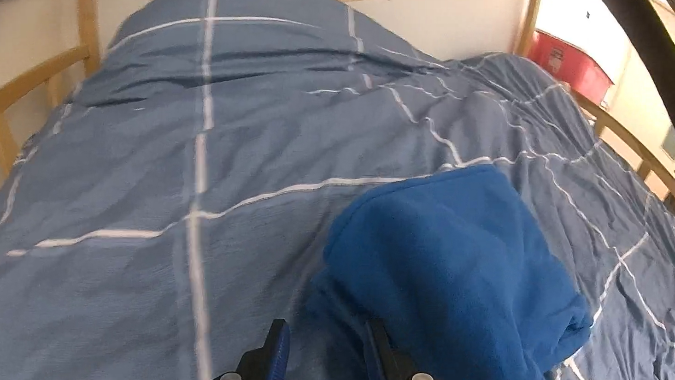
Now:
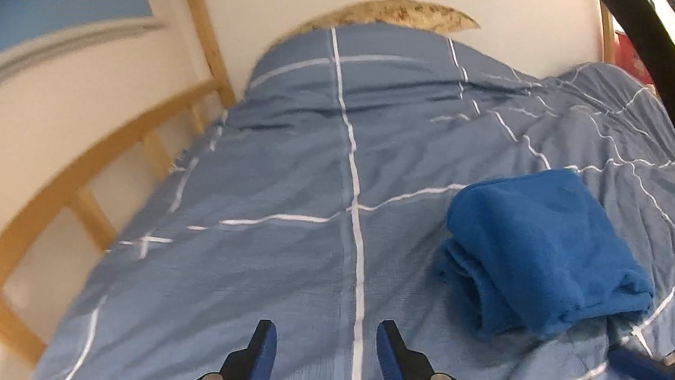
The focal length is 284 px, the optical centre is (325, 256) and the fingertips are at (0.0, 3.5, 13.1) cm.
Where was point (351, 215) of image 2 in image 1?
[188, 227]
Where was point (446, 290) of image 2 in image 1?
[324, 340]
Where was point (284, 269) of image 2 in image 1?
[103, 317]
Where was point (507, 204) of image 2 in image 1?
[424, 225]
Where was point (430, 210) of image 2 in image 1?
[298, 217]
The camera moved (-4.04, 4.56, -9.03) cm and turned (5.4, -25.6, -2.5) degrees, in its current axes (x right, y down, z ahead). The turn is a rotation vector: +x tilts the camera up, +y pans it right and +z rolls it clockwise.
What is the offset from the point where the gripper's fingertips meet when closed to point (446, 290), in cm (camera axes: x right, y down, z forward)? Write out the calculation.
In image 1: (324, 340)
Lens distortion: small
Corrected for the turn = (324, 340) rotated by (-5.4, 25.6, 2.5) degrees = (457, 384)
Shift in y = 384 - 290 = 94 px
Pixels from centre = 384 - 256 = 128 px
Depth = (focal length * move down - pixels from centre * move ahead) / shift = (284 * 4.56 - 128 * (-9.03)) / 94 = (1295.04 - (-1155.84)) / 94 = 2450.88 / 94 = 26.1 cm
Right of the camera: about 12.0 cm
Down from the camera: about 3.4 cm
Offset = (right, down, depth) - fingertips = (12.0, 3.4, 26.1) - (0.0, 3.5, 13.1) = (12.0, -0.1, 13.0) cm
Between the fingers? no
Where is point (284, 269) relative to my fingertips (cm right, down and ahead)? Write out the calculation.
In image 1: (103, 317)
Lens distortion: too large to triangulate
Depth: about 30.7 cm
Right of the camera = (x - centre x) * depth / focal length = (284 - 325) * 30.7 / 284 = -4.4 cm
Down from the camera = (y - centre y) * depth / focal length = (269 - 256) * 30.7 / 284 = 1.4 cm
Offset = (right, down, depth) - fingertips = (-4.4, 1.4, 30.7) - (0.0, 3.5, 13.1) = (-4.4, -2.1, 17.6) cm
Between the fingers? no
